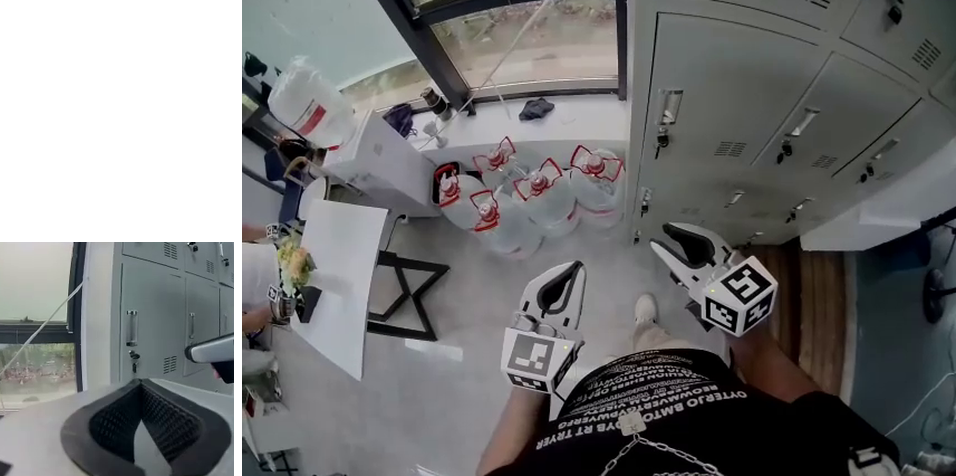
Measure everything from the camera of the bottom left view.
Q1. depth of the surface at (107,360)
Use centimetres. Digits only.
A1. 45.1

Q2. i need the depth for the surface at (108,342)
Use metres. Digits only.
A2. 0.426

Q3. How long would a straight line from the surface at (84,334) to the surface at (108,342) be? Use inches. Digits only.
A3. 23.4

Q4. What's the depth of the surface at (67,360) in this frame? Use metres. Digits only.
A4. 1.167

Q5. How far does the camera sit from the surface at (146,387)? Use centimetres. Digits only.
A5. 10.8

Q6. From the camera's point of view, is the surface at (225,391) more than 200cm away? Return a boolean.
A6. false

